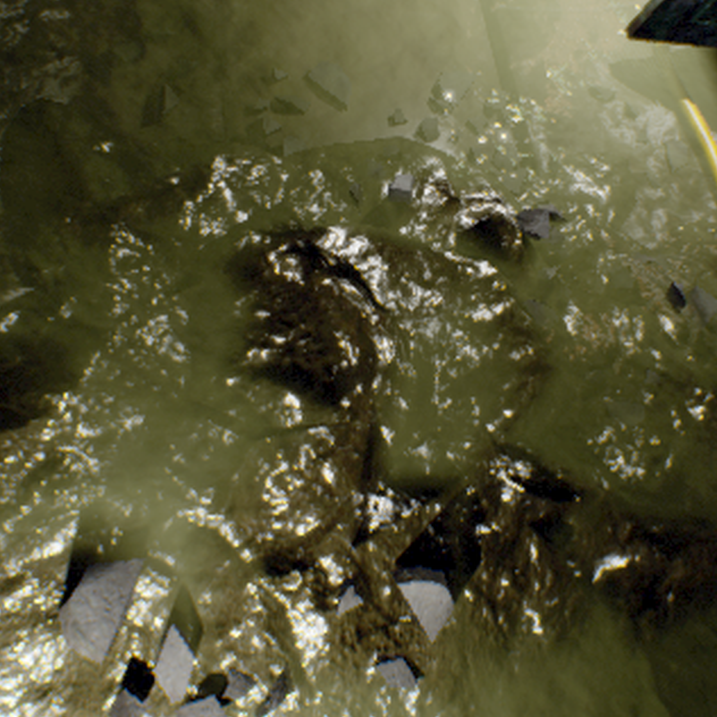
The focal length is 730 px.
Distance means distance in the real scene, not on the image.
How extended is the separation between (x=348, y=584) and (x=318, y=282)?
1.02 meters

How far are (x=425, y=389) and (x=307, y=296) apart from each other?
70 cm

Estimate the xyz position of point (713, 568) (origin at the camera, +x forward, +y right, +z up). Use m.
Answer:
(3.00, 1.42, -0.81)

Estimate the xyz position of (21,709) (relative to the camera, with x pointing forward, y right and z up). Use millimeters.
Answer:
(2252, -885, -898)

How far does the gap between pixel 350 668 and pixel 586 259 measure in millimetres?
2079

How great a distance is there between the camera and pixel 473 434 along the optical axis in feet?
10.0

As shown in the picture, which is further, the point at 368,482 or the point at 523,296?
the point at 523,296

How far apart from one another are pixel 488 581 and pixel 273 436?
936 mm

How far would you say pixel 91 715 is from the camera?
2348mm

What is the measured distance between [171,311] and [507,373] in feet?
4.61

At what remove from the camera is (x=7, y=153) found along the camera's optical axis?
2931mm

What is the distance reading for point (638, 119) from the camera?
3.95 meters

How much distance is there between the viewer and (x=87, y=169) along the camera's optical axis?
293cm

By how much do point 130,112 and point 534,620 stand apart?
2.69 meters

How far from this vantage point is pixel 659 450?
3245 mm

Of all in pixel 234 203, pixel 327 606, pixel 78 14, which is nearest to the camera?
pixel 327 606

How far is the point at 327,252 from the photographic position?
2.95 meters

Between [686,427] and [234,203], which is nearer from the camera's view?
[234,203]

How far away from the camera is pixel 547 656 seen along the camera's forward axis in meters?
2.90

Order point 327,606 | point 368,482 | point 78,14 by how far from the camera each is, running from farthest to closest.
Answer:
point 78,14 > point 368,482 > point 327,606

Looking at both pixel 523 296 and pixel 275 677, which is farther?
pixel 523 296

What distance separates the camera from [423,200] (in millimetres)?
3179

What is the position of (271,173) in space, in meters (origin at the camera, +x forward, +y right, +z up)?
(3.15, -0.38, 0.83)
